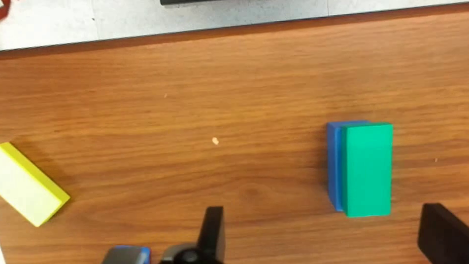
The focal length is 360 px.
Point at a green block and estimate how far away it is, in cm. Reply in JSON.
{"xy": [366, 138], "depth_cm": 22.5}
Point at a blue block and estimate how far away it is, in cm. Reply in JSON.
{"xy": [333, 126], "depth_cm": 24.9}
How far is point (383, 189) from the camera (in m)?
0.233
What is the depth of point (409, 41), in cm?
25.2
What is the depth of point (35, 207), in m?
0.276
